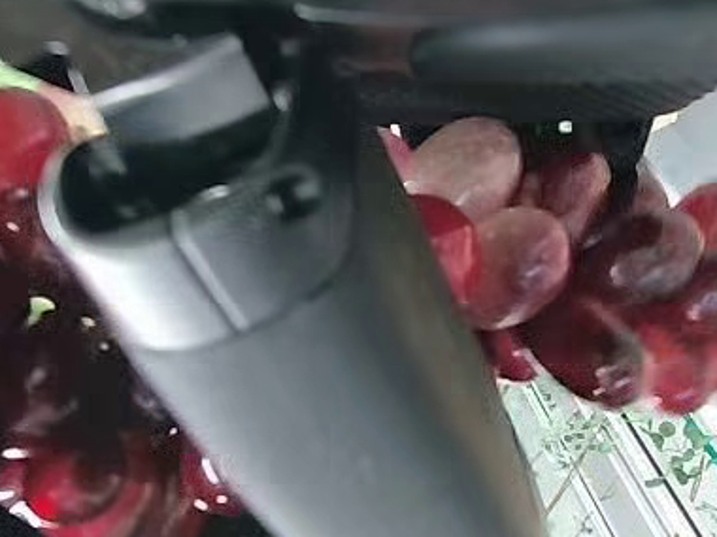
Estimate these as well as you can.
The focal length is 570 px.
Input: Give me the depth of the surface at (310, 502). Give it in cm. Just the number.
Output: 6.1
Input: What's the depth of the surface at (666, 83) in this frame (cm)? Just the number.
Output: 7.2
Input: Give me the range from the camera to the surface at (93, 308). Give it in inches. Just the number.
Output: 5.0
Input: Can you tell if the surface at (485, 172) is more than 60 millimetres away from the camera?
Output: Yes
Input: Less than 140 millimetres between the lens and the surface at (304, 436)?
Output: Yes
